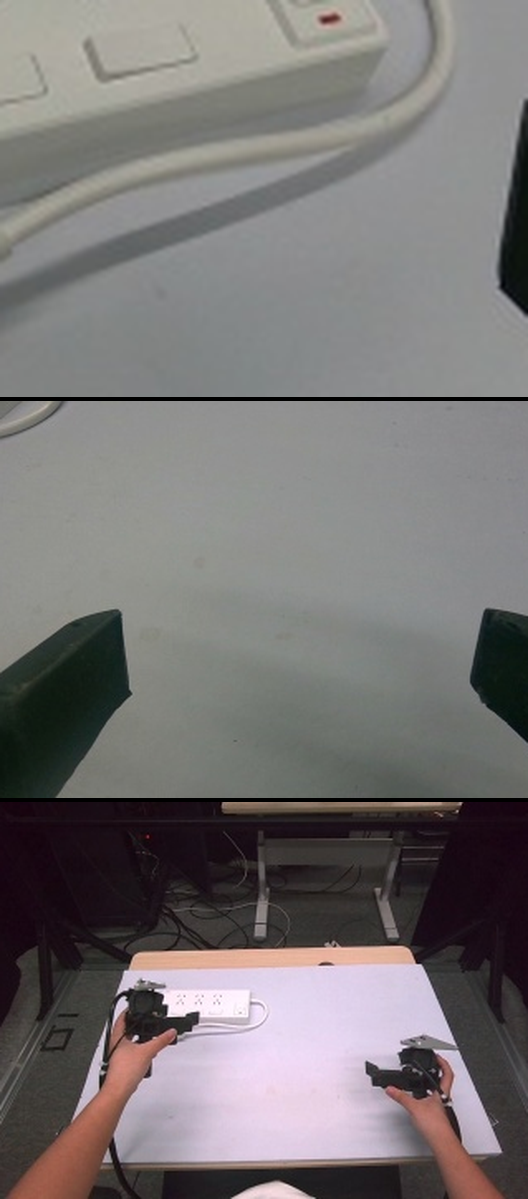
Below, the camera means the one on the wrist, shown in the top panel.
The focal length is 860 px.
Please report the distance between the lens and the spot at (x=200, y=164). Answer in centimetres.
22.3 cm
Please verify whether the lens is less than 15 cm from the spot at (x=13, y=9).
No
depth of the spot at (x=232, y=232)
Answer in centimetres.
24.4 cm
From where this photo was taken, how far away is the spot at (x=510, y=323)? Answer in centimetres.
25.4 cm
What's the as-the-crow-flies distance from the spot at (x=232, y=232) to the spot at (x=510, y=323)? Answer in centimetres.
8.2 cm
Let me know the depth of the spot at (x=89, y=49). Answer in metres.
0.229 m
